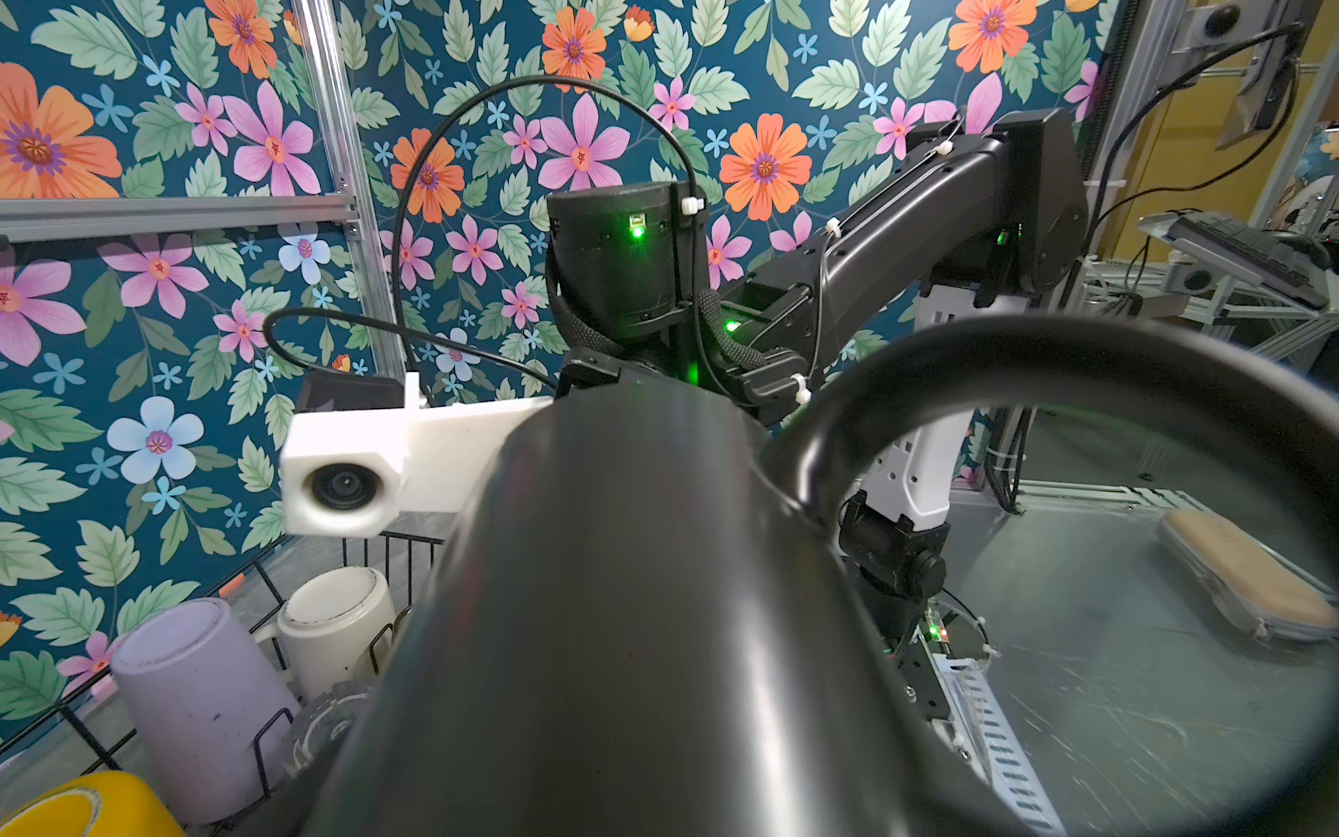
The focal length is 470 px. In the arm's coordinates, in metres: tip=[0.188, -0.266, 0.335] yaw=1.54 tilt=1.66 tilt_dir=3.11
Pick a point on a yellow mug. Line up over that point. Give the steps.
Yellow mug: pixel (104, 803)
Going straight down, the gripper lands: below the image
Error right in the image ≈ -0.298 m
Error up in the image ≈ 0.098 m
Image right, in the arm's axes = (cos(yaw), sin(yaw)) = (cos(1.54), sin(1.54)) = (0.031, 1.000)
Image up, in the arm's axes = (-sin(yaw), cos(yaw)) = (-1.000, 0.031)
Move = error right × image right + error up × image up = -0.298 × (0.031, 1.000) + 0.098 × (-1.000, 0.031) = (-0.107, -0.295) m
Target = tip + move = (0.188, -0.266) + (-0.107, -0.295) = (0.081, -0.561) m
Length of the move = √((-0.107)² + (-0.295)²) = 0.314 m
Lined up already (within 0.02 m)? 0.314 ≥ 0.02, so no
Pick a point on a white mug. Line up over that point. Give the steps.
White mug: pixel (337, 614)
Going straight down, the gripper lands: below the image
Error right in the image ≈ -0.258 m
Error up in the image ≈ 0.241 m
Image right, in the arm's axes = (cos(yaw), sin(yaw)) = (cos(1.54), sin(1.54)) = (0.031, 1.000)
Image up, in the arm's axes = (-sin(yaw), cos(yaw)) = (-1.000, 0.031)
Move = error right × image right + error up × image up = -0.258 × (0.031, 1.000) + 0.241 × (-1.000, 0.031) = (-0.249, -0.251) m
Target = tip + move = (0.188, -0.266) + (-0.249, -0.251) = (-0.061, -0.517) m
Length of the move = √((-0.249)² + (-0.251)²) = 0.354 m
Lined up already (within 0.02 m)? 0.354 ≥ 0.02, so no
